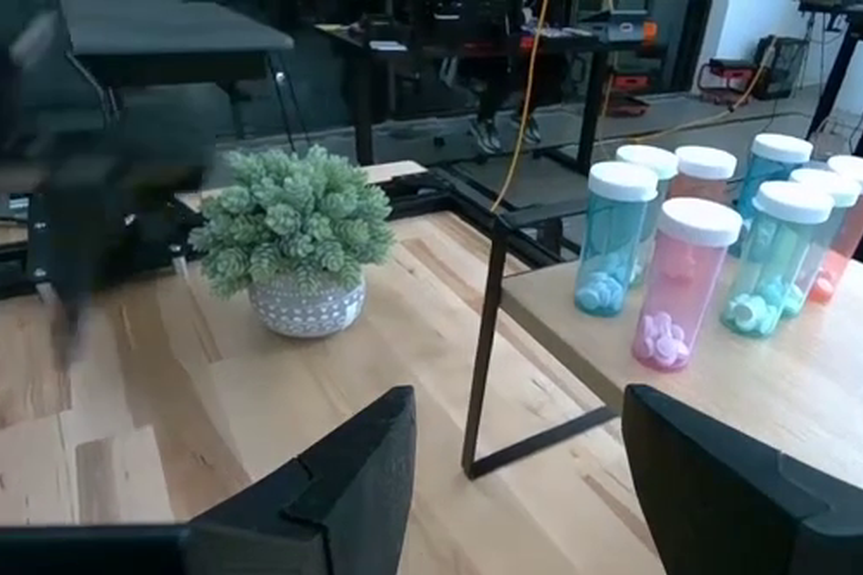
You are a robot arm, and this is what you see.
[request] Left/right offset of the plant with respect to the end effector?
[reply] left by 13.5 cm
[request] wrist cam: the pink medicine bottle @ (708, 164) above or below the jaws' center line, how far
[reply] up by 3.0 cm
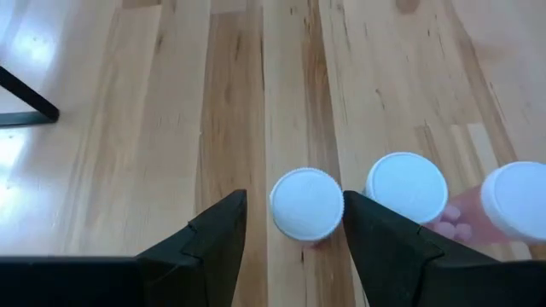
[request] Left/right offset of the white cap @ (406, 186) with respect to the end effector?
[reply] right by 3.5 cm
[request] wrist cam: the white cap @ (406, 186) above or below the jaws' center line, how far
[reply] up by 1.3 cm
